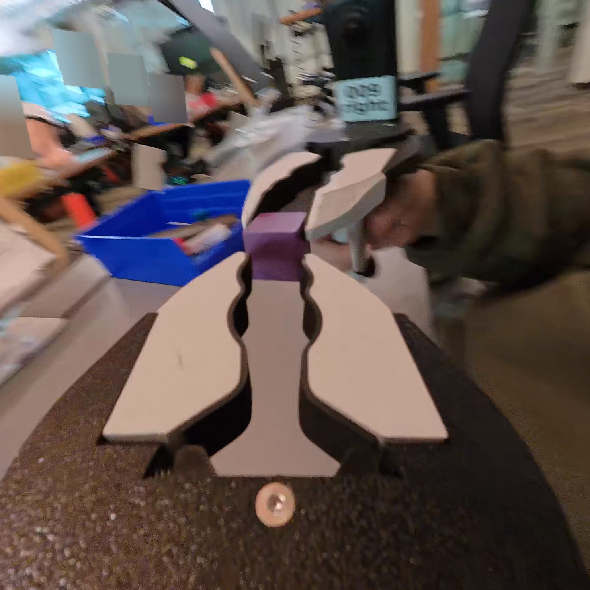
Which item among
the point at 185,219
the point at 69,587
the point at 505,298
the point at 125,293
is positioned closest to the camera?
the point at 69,587

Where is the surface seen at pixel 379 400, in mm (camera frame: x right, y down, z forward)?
(18, 22, 71)

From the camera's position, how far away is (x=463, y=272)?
12.42 inches

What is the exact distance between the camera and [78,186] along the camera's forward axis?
1940 mm

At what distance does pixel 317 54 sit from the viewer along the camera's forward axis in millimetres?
3868

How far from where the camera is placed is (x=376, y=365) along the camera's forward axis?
0.079m

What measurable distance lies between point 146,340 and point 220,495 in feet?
0.150

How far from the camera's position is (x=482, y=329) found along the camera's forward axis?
0.262m

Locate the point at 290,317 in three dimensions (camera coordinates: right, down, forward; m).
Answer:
(-0.008, 0.027, 0.408)

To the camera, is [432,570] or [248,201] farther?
[248,201]

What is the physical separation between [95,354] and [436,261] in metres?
0.453

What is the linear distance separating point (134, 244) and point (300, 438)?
389 millimetres

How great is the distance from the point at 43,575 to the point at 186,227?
571mm

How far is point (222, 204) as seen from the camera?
0.632 m

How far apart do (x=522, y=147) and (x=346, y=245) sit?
3.005 m

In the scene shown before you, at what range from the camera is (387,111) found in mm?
232

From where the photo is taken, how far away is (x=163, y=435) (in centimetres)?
6.2

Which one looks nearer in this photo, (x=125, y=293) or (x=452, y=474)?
(x=452, y=474)

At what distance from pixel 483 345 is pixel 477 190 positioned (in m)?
0.134

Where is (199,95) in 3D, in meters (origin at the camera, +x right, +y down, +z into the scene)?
(-1.132, -2.343, 3.603)

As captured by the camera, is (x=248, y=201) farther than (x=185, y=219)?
No

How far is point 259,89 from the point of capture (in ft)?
3.913

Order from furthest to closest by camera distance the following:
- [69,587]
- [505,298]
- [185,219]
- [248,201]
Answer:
[185,219], [505,298], [248,201], [69,587]
